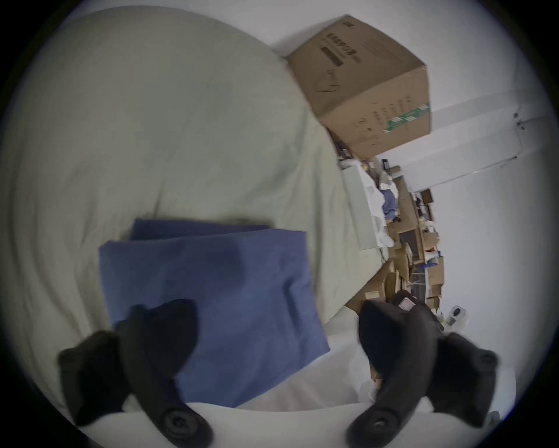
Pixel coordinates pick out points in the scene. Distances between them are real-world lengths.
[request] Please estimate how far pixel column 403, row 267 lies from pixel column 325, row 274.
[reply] Approx. 55.5 in.
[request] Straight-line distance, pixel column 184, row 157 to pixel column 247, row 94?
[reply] Approx. 9.5 in.
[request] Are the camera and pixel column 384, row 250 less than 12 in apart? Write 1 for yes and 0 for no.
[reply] 0
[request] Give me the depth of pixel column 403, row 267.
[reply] Approx. 47.8 in.
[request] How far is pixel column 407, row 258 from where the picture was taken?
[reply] Approx. 50.2 in.
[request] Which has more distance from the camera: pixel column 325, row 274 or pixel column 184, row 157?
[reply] Pixel column 325, row 274.
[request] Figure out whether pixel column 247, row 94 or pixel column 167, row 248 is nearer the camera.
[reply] Pixel column 167, row 248.
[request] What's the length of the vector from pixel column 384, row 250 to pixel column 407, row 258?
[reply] Approx. 36.7 in.
